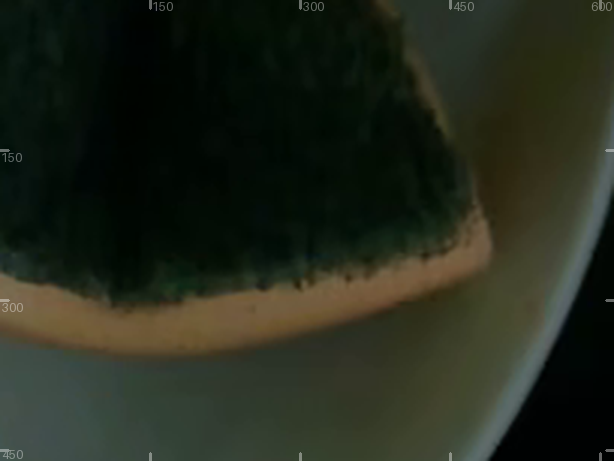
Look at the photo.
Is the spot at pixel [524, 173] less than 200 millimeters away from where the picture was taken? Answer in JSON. {"result": true}
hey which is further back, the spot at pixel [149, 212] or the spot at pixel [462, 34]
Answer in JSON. {"result": "spot at pixel [462, 34]"}
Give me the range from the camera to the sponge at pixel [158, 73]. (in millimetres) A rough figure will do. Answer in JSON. {"result_mm": 74}
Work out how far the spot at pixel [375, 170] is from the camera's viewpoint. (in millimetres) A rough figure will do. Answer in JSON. {"result_mm": 77}
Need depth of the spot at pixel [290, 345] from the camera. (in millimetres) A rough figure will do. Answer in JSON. {"result_mm": 92}
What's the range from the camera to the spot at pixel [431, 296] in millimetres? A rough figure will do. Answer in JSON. {"result_mm": 89}
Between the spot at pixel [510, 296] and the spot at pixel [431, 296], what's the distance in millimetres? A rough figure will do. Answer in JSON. {"result_mm": 7}
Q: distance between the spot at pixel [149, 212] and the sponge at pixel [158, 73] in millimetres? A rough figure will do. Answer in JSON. {"result_mm": 11}
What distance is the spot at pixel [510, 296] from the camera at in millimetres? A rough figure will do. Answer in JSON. {"result_mm": 88}
